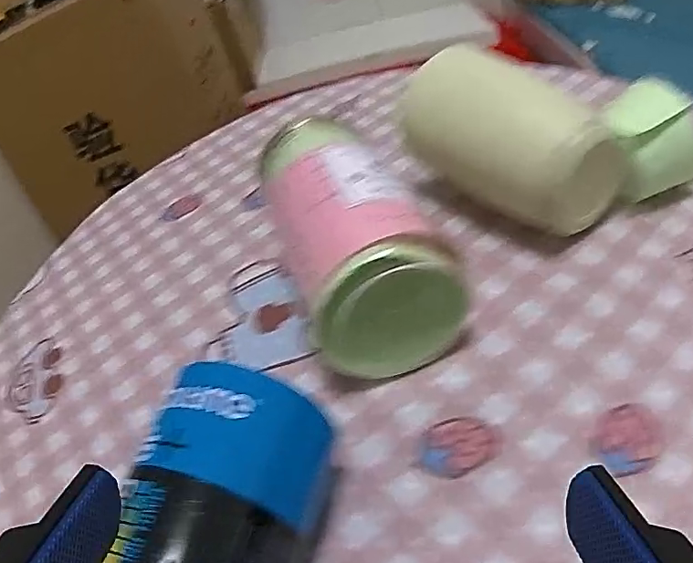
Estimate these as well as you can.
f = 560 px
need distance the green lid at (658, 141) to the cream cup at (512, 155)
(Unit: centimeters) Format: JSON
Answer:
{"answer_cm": 8.1}
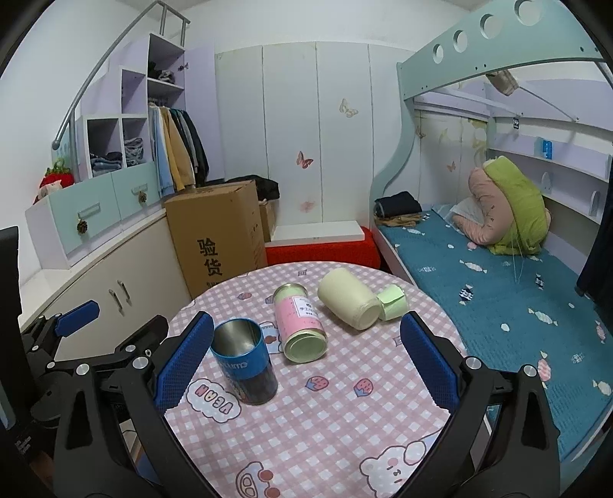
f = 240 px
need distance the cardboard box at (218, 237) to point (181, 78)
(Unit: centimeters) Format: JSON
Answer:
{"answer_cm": 135.3}
